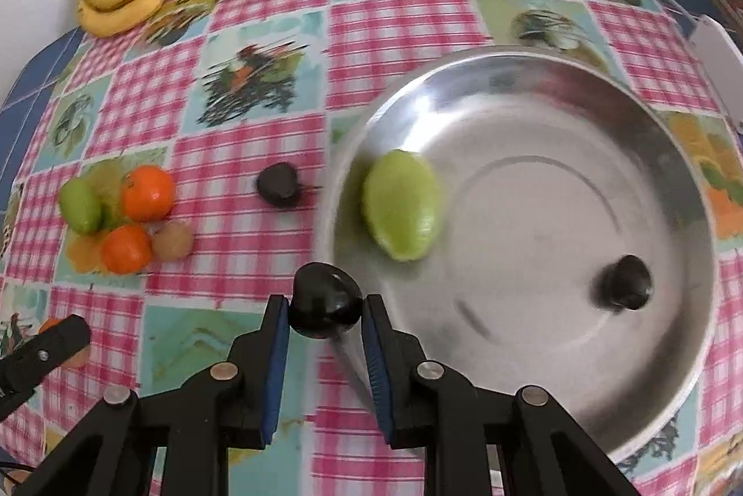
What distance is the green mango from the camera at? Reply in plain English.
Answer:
The green mango has a depth from the camera of 15.6 cm.
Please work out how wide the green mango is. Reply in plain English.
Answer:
The green mango has a width of 3.9 cm.
